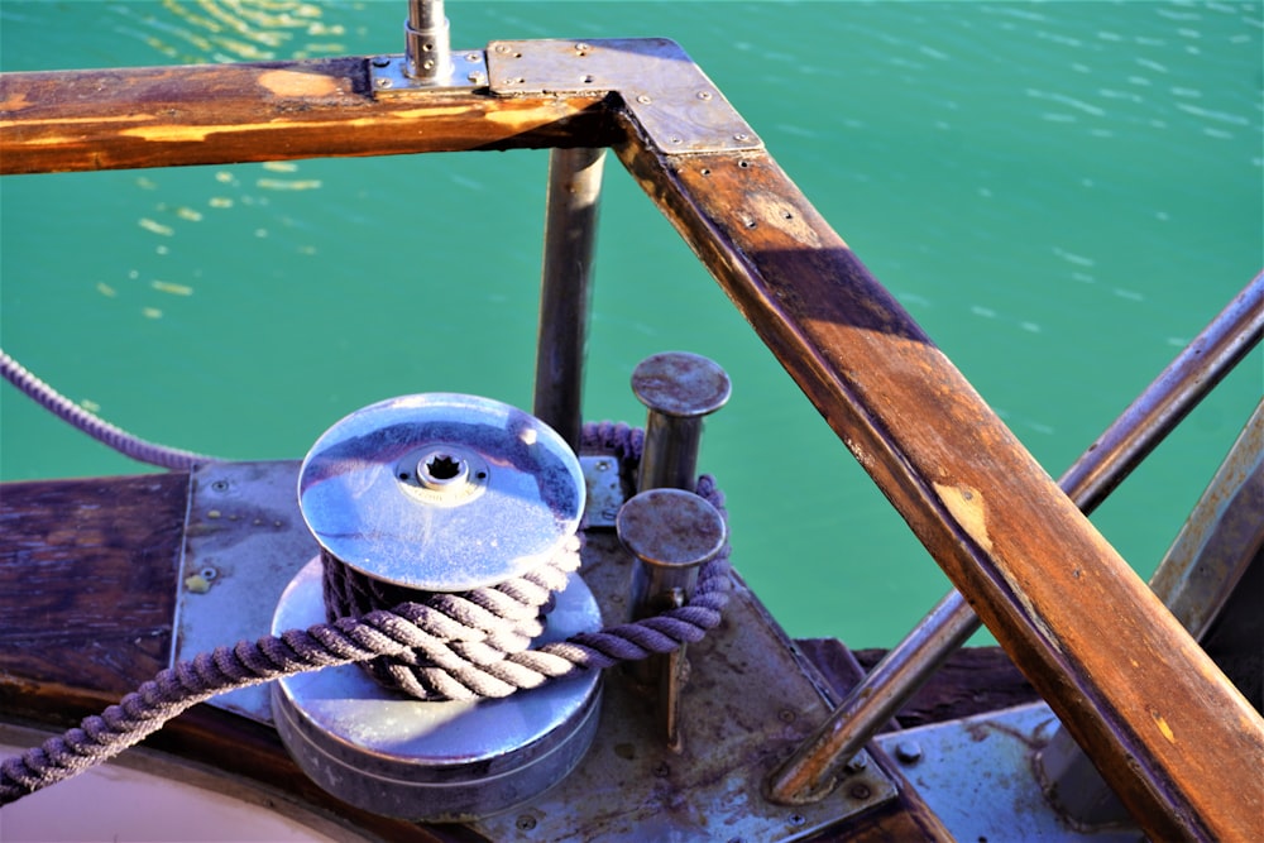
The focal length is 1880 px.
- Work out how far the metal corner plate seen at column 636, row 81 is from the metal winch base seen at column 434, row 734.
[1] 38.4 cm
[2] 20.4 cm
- [1]
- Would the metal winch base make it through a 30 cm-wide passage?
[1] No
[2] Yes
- [2]
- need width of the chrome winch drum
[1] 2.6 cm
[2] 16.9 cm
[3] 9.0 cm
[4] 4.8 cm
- [2]
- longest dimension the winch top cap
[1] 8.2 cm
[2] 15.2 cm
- [2]
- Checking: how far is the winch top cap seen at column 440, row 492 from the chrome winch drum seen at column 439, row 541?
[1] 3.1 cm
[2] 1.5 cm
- [1]
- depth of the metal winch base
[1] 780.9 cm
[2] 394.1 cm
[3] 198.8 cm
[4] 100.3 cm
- [4]
